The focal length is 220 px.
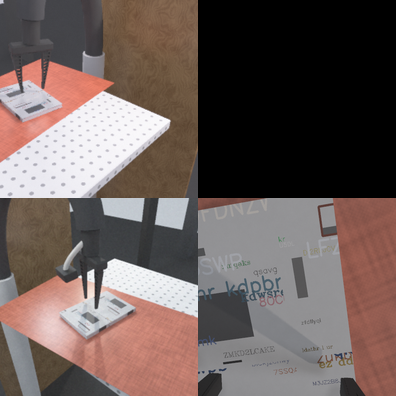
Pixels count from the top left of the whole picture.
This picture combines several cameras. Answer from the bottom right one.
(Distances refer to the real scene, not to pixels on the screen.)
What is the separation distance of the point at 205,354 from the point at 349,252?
0.10 metres

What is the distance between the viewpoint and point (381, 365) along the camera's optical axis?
0.13m

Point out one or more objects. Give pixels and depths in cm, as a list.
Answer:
- book (260, 299): 11.5 cm

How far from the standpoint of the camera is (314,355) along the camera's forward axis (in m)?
0.12

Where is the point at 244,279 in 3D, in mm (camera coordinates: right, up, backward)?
(-28, 9, -114)

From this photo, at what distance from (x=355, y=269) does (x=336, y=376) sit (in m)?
0.06

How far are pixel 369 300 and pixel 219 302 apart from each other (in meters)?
0.08

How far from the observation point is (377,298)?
4.81 inches

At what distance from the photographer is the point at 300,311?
115 millimetres

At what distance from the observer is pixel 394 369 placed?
0.13 m

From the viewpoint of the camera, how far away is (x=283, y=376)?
0.12 metres

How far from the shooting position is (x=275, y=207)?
10.6 centimetres

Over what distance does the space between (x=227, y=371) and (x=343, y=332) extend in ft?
0.23

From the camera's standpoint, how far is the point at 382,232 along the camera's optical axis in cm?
11.6

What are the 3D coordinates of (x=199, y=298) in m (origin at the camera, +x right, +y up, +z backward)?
(-0.052, -0.001, -0.117)
